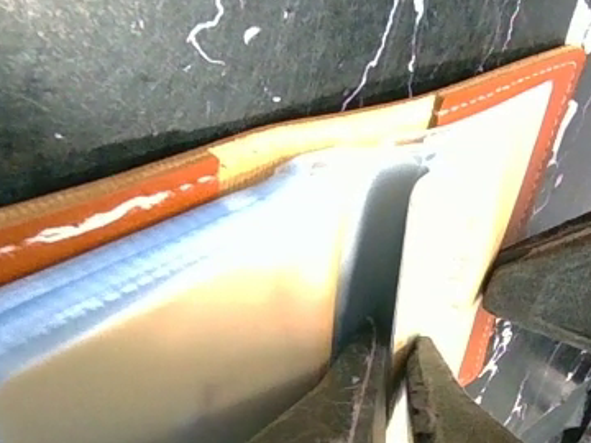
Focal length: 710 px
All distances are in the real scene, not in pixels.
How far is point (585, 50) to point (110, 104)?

Straight line: 117 millimetres.

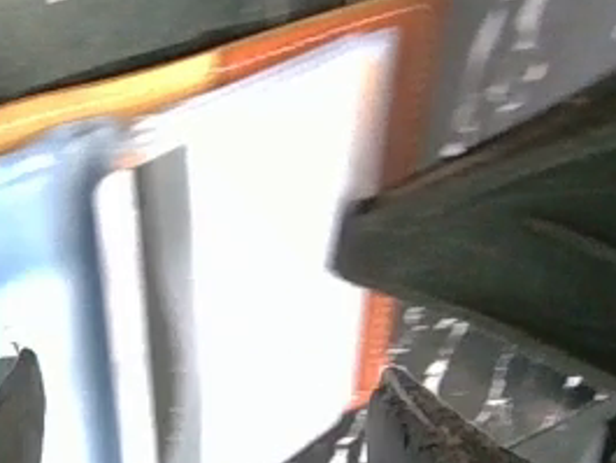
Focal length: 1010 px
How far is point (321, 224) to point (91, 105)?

Straight line: 62 millimetres.

